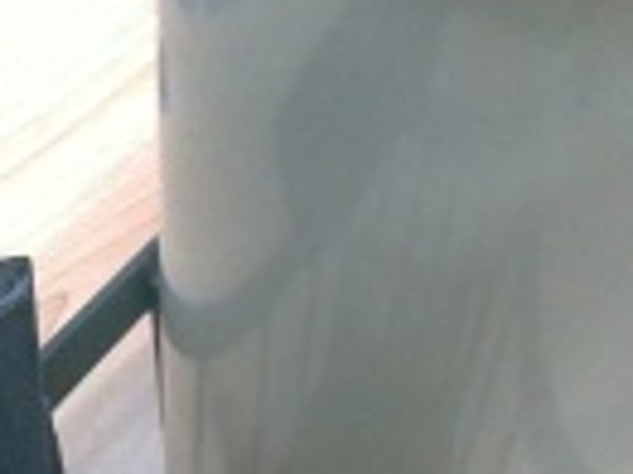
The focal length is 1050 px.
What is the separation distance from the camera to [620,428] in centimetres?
9.9

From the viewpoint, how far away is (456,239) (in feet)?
0.279

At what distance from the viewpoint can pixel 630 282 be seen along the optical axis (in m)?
0.085

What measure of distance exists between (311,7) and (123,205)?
0.250 m

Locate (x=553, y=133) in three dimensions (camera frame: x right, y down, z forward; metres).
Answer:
(0.017, -0.008, 0.077)

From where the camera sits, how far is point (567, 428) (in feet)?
0.321

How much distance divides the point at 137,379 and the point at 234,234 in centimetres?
17.8

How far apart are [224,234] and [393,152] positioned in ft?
0.080

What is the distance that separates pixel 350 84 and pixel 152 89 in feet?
0.968

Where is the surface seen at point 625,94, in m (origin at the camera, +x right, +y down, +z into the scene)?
(0.022, -0.010, 0.074)

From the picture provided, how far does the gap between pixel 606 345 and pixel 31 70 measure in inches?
12.48

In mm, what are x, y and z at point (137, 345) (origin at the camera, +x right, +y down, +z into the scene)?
(-47, 29, 278)

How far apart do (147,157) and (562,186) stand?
27.2 centimetres

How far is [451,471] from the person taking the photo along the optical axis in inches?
4.06

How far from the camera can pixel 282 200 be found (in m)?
0.093

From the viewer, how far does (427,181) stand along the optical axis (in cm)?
8.3

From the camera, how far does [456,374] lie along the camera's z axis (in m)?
0.094

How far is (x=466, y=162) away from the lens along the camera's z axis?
81 millimetres
